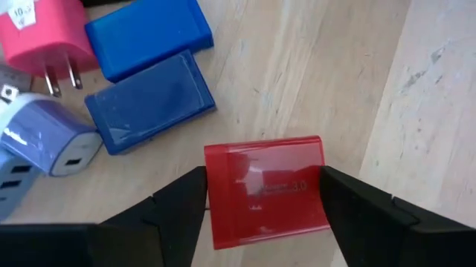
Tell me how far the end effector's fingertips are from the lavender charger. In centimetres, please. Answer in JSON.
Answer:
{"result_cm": 9.3}
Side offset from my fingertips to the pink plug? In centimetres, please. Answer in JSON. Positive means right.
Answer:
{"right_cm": -9.3}
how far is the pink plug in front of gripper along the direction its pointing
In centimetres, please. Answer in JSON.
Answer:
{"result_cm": 1.3}
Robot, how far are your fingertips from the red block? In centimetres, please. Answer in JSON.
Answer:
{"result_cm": 1.0}
